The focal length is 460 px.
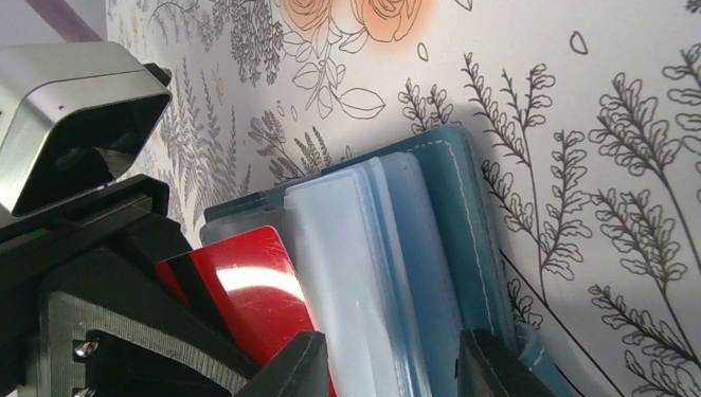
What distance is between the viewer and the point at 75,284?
14.4cm

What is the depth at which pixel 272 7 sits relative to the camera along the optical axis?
15.8 centimetres

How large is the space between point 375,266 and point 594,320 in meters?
0.04

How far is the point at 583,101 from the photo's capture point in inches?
2.81

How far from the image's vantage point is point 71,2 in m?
0.45

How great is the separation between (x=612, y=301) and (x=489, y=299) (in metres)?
0.02

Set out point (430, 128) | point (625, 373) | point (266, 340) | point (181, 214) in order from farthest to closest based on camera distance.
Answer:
1. point (181, 214)
2. point (266, 340)
3. point (430, 128)
4. point (625, 373)

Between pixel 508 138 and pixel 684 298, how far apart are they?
0.04 m

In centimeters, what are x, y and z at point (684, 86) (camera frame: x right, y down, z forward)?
(4.7, -1.6, 5.9)

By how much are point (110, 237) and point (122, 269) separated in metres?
0.02

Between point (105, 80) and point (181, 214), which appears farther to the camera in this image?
point (181, 214)

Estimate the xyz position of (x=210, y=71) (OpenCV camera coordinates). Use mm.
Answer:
(-66, -60, 220)

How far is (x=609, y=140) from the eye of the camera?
0.225 ft

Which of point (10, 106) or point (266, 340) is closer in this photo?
point (10, 106)

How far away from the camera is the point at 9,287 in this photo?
0.13 m

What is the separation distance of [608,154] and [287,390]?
2.45 inches

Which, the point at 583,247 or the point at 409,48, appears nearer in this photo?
the point at 583,247

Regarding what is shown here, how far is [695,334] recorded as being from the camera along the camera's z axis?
6.2cm

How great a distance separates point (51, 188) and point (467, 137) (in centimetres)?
11.6

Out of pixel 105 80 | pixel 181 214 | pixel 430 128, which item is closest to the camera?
pixel 430 128

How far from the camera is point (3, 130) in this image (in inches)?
4.65

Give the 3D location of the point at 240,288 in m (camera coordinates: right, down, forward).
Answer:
(-0.035, 0.029, 0.150)

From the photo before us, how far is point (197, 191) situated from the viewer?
26.9 cm
